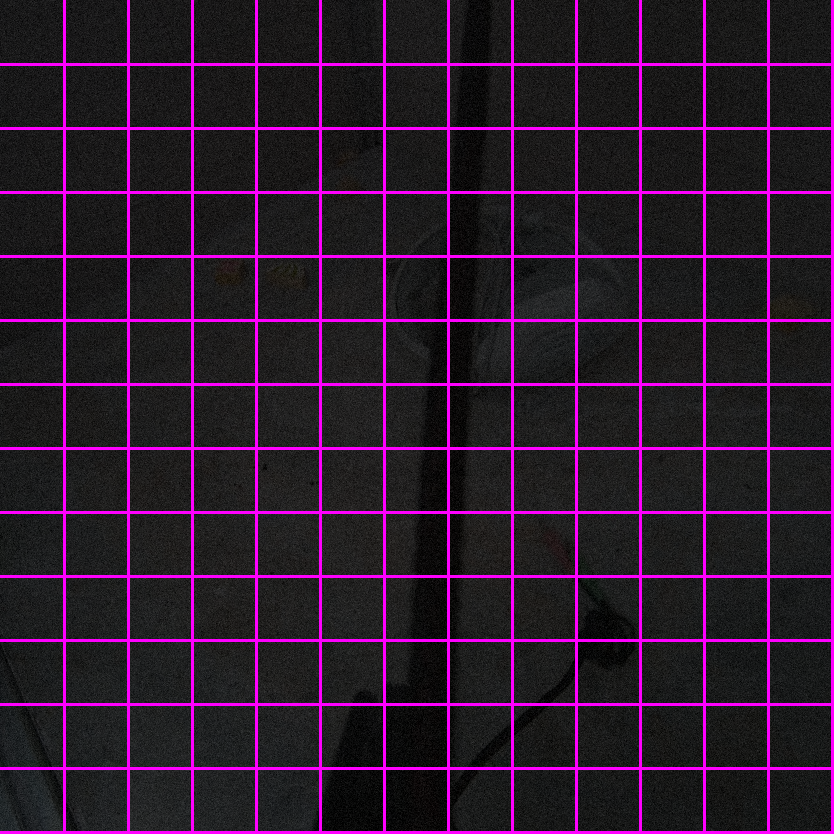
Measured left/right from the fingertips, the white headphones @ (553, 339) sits 135 mm right.
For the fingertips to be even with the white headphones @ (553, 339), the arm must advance 287 mm.
